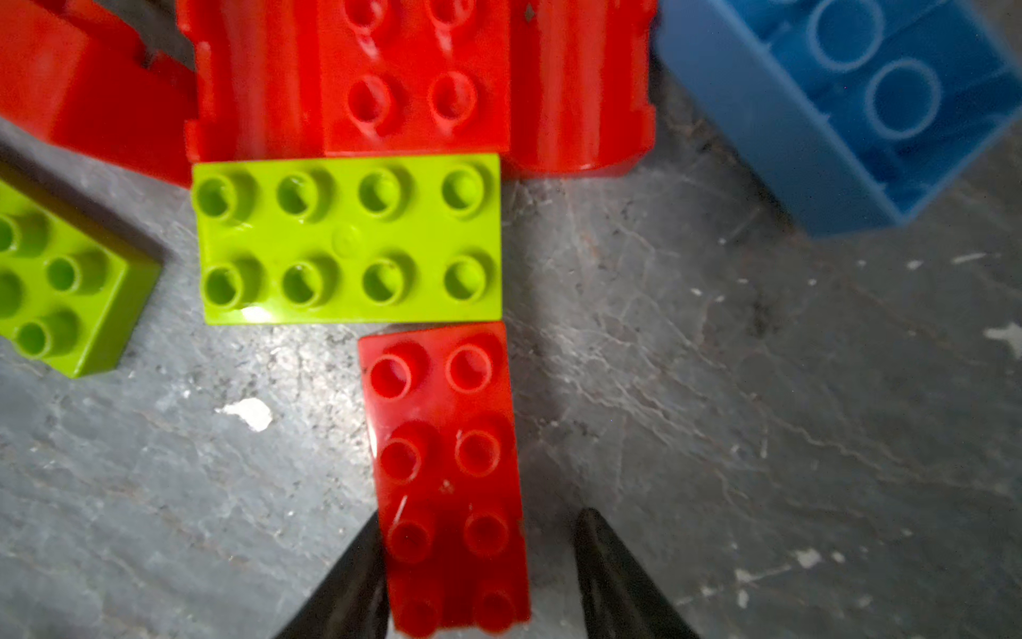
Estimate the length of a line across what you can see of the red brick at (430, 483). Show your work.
Real size ≈ 3.1 cm
Opposite edges: (376, 489), (519, 475)
Apparent size = √((519 − 376)² + (489 − 475)²) = 144 px
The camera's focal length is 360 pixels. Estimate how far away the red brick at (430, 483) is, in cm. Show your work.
Distance = focal length × real size / apparent size = 360 × 3.1 / 144 = 7.8 cm
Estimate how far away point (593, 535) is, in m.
0.08
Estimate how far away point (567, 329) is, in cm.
9.3
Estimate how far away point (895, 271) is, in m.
0.09
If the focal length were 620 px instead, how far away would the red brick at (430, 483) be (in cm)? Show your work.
Distance = focal length × real size / apparent size = 620 × 3.1 / 144 = 13.3 cm
